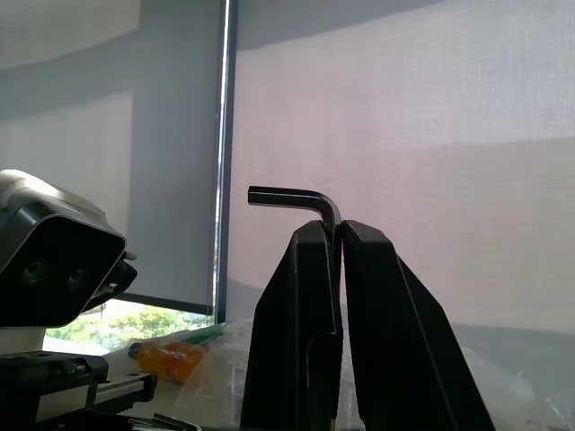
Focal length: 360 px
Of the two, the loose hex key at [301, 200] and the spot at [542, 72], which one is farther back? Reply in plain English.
The spot at [542, 72] is more distant.
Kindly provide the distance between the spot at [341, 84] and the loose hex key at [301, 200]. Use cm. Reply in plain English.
Best guess: 69.5 centimetres.
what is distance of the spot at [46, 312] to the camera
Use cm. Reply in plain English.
Somewhere near 11.8 centimetres.
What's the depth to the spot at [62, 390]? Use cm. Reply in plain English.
Close to 13.2 centimetres.
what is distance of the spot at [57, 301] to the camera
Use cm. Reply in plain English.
The camera is 12.1 centimetres from the spot at [57, 301].
